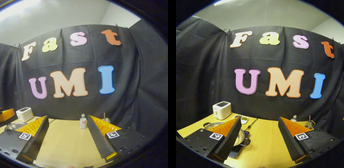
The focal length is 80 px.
Q1. Tell me the distance from the viewpoint to the small bottle @ (83, 121). Use mm. A rough figure will do.
A1. about 608 millimetres

Q2. What's the depth to the stick @ (104, 114)? Use mm. A rough figure will do.
A2. about 690 millimetres

Q3. Please report the distance between the lens and the spot at (117, 94). Use mm. A rough figure will do.
A3. about 759 millimetres

Q4. what is distance between the stick @ (104, 114) and the small bottle @ (83, 121)
Use mm. A rough figure will do.
A4. about 232 millimetres

Q5. what depth is the spot at (108, 106) at
Use mm. A rough figure will do.
A5. about 786 millimetres

Q6. How far is the spot at (78, 135) from me, looking through this camera? Use mm. A rough figure will do.
A6. about 525 millimetres

Q7. Tell me the distance from the camera to the spot at (98, 122). Use mm. A rough figure will do.
A7. about 119 millimetres

